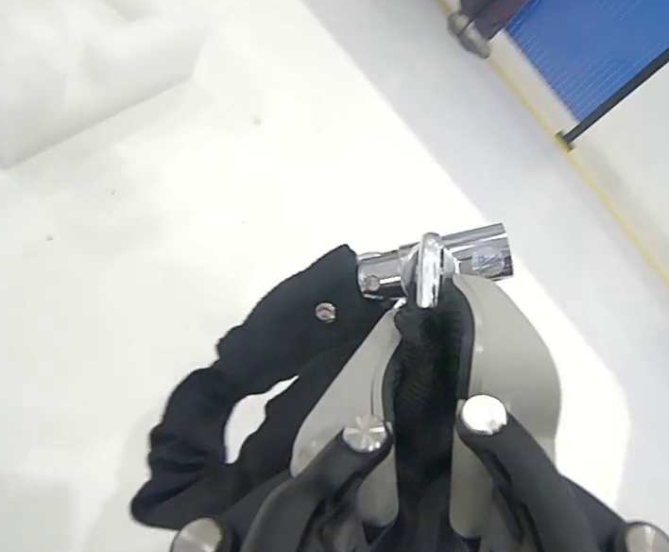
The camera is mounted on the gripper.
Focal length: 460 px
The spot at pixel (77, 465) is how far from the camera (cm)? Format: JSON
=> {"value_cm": 22.0}
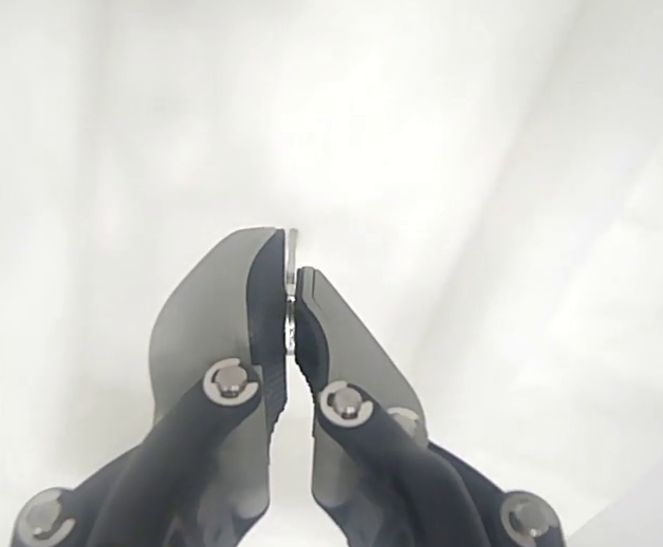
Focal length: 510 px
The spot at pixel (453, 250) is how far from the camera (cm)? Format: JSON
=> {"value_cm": 20.9}
